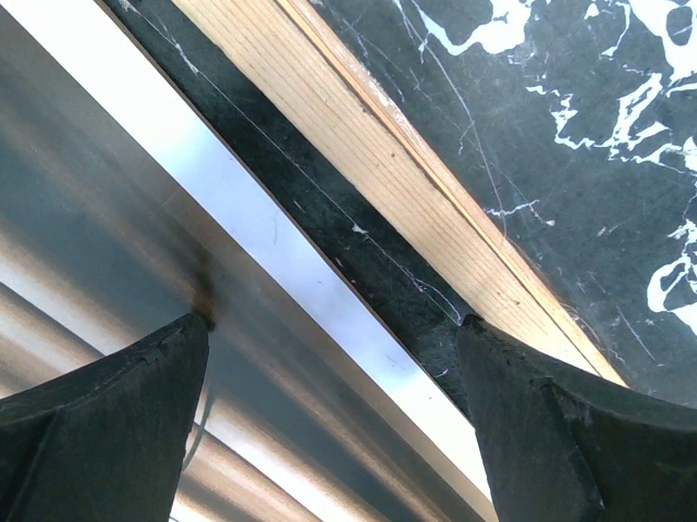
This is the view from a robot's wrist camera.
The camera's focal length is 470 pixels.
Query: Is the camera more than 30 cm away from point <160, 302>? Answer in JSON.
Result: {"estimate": false}
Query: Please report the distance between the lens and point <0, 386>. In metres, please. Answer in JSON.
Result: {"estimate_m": 0.157}
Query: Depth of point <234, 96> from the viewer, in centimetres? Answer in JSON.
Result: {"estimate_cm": 11.9}
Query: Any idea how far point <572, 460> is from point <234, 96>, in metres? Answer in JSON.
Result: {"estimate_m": 0.108}
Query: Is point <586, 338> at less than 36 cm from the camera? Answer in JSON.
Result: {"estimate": true}
